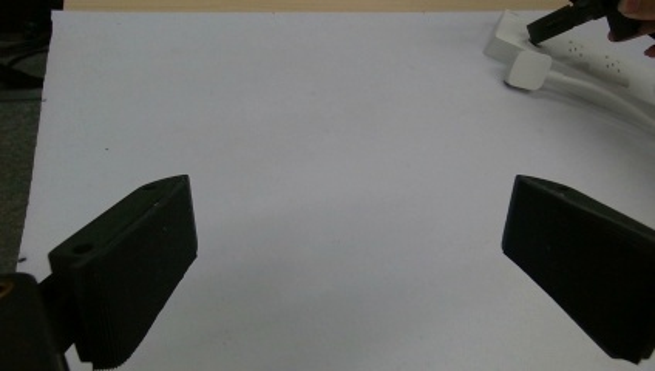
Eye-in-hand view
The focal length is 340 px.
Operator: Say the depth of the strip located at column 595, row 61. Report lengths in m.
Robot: 0.384 metres
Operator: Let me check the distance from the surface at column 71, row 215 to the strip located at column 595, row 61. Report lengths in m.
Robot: 0.525 metres
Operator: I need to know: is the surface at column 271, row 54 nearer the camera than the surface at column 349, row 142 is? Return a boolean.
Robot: false
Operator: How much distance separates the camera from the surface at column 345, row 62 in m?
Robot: 0.337 metres
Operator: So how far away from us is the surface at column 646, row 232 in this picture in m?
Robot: 0.068 metres
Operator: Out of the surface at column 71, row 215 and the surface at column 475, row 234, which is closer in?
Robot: the surface at column 71, row 215
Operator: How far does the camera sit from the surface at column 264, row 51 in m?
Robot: 0.326 metres
